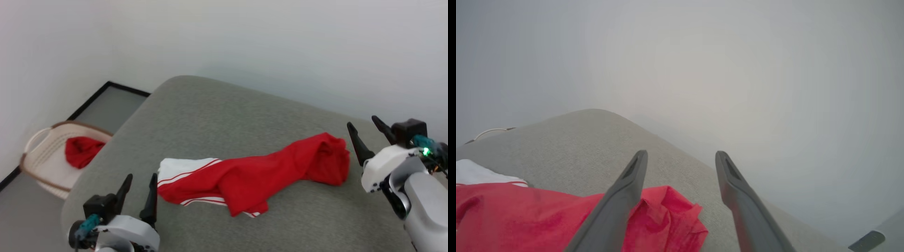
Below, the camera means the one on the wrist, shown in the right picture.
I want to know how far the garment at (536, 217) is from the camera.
23.4 cm
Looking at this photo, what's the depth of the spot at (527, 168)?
32.9 cm
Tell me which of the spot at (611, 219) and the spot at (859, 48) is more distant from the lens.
The spot at (859, 48)
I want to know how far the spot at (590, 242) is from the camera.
5.8 cm
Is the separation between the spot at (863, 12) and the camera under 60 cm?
Yep
